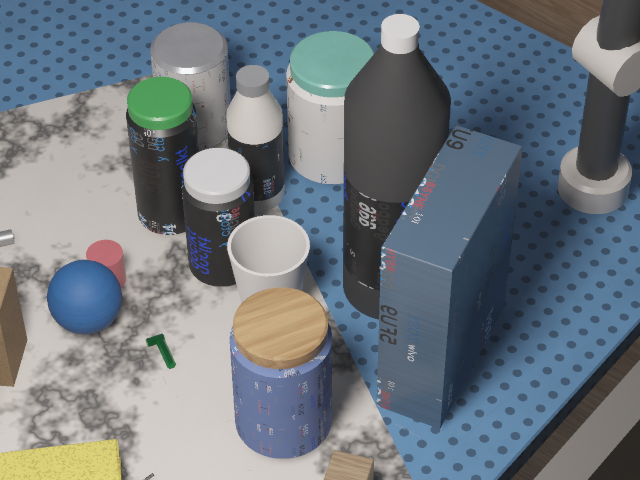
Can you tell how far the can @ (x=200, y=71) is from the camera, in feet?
~5.4ft.
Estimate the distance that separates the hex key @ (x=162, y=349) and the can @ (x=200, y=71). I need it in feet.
~0.9ft.
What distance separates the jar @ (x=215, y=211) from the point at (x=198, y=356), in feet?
~0.4ft.
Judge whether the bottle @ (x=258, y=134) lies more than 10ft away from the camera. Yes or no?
No.
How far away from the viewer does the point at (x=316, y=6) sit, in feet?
~6.1ft.
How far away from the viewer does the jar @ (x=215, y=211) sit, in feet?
~5.0ft.
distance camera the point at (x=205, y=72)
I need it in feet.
~5.4ft.
